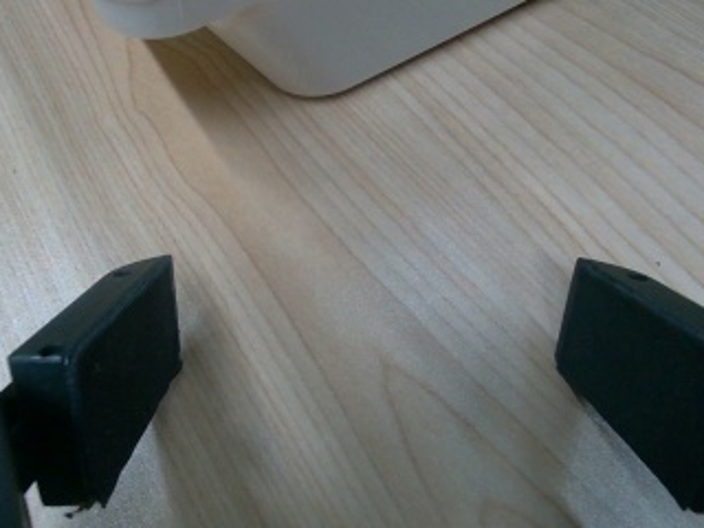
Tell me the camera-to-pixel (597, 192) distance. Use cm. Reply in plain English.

12.4 centimetres, roughly.

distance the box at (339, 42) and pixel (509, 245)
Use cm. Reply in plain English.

Just about 6.3 centimetres.

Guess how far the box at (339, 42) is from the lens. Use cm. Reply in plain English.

I'd say 11.6 centimetres.

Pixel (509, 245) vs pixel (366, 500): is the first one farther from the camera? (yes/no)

yes

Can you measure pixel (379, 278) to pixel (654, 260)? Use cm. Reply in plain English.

Around 6.5 centimetres.

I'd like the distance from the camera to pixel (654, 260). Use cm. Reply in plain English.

Roughly 11.6 centimetres from the viewpoint.

